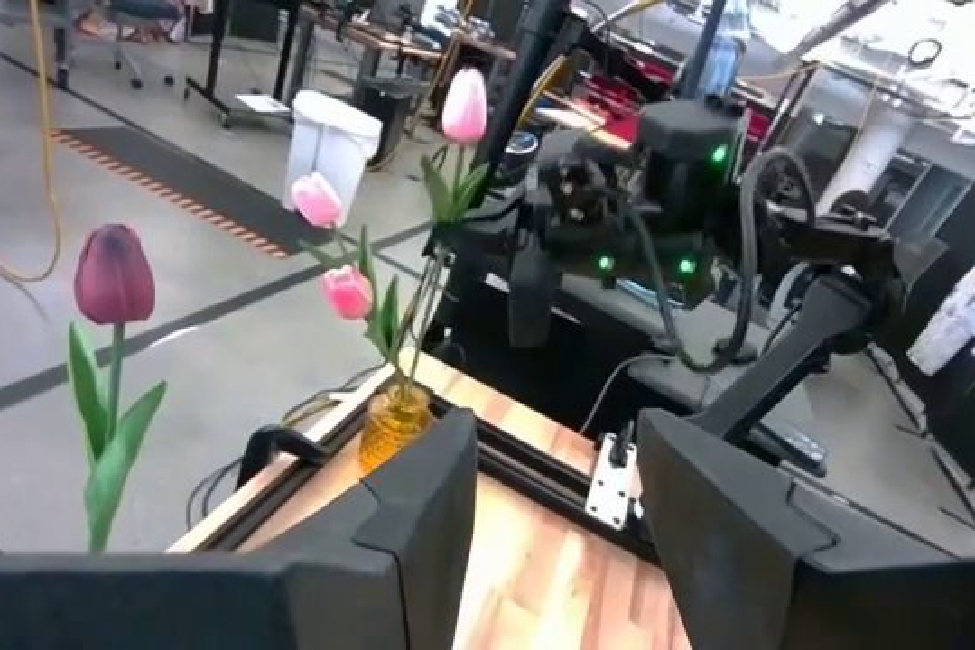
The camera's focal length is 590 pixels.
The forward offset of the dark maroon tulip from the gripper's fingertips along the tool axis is 15.8 cm.
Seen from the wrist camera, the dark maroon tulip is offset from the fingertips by 19.0 cm to the left.
